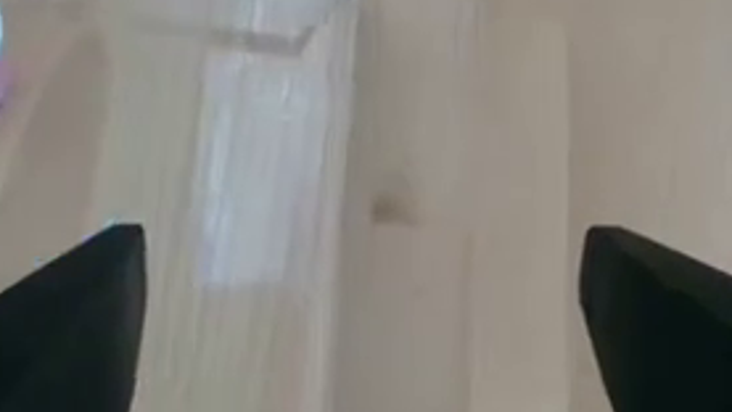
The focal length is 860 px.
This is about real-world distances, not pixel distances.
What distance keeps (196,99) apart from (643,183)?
0.734ft

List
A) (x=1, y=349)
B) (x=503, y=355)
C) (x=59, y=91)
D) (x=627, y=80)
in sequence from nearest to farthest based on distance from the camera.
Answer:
(x=1, y=349), (x=59, y=91), (x=503, y=355), (x=627, y=80)

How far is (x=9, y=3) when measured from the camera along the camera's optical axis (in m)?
0.301

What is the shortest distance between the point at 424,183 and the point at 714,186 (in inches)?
5.92

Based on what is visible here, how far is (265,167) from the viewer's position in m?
0.324

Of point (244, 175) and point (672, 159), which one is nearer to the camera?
point (244, 175)

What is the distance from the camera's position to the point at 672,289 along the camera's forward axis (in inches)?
3.68

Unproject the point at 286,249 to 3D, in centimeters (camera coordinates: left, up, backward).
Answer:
(3.0, -1.6, -32.2)

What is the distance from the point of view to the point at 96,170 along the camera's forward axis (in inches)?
11.96

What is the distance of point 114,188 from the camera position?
30.5 cm

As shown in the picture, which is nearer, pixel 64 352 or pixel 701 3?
pixel 64 352

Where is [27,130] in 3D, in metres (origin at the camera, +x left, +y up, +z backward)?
(0.122, 0.027, -0.298)

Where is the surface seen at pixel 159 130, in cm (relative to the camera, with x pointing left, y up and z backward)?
(7.7, 2.8, -31.3)

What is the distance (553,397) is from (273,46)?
0.197 metres

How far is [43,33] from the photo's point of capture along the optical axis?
0.997ft

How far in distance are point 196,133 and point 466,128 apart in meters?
0.138

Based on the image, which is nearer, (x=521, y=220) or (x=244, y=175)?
(x=244, y=175)

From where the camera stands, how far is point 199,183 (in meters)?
0.315

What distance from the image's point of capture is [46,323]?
7.9 centimetres

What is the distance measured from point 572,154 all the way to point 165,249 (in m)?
0.204

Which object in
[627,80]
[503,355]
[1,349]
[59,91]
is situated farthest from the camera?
[627,80]

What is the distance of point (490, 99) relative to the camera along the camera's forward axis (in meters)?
0.407

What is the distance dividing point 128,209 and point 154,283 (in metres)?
0.028
